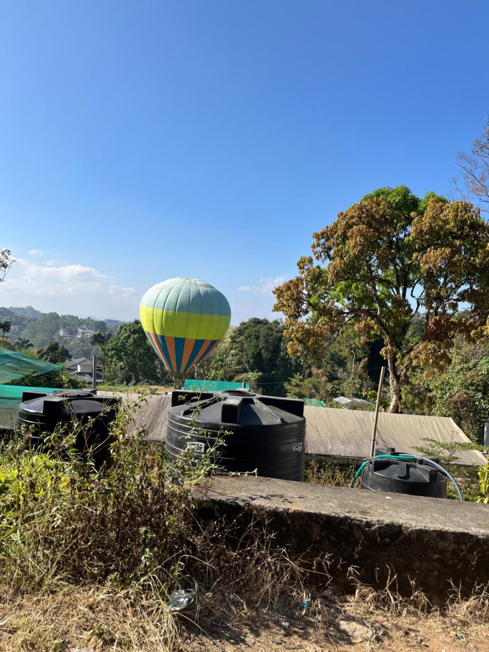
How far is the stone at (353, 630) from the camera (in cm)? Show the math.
Edge pixels: (339, 619), (368, 640)
Real size ≈ 18.5 cm
Apparent size = sqrt((368 - 339)^2 + (640 - 619)^2) = 36 px
Focal length ≈ 410 px
Depth = focal length * real size / apparent size = 410 * 18.5 / 36 = 210.7 cm
